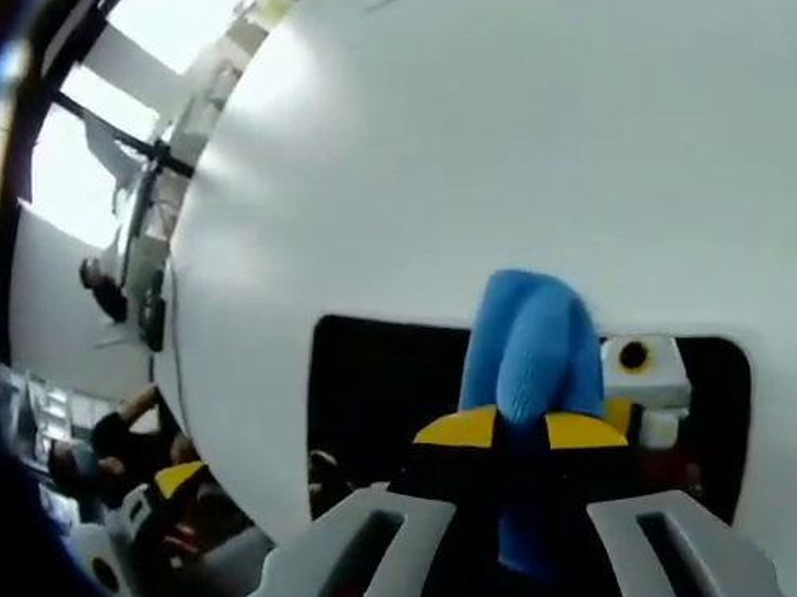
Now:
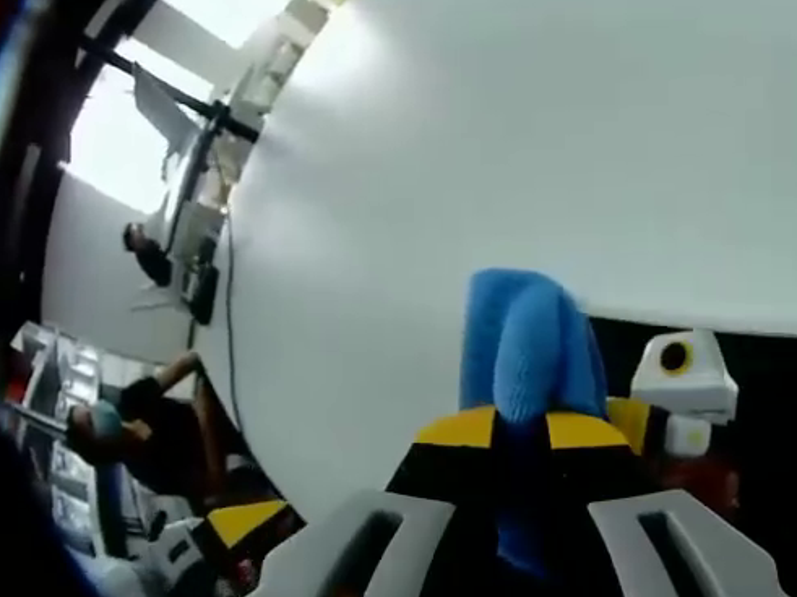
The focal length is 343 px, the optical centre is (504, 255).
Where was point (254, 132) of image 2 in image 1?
[190, 168]
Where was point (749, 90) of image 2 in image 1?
[518, 114]
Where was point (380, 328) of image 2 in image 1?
[266, 337]
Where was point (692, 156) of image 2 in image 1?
[451, 186]
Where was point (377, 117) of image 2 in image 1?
[268, 167]
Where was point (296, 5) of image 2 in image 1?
[237, 29]
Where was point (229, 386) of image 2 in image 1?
[180, 409]
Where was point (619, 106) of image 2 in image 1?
[409, 150]
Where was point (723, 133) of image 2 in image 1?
[481, 161]
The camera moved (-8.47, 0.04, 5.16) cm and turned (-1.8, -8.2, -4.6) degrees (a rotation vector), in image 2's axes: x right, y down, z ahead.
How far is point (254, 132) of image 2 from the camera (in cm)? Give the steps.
Same point in image 1: (190, 168)
Lens distortion: too large to triangulate
Depth ≈ 66.6 cm
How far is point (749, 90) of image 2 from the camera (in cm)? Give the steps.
Same point in image 1: (518, 114)
Lens distortion: too large to triangulate
Depth ≈ 12.7 cm
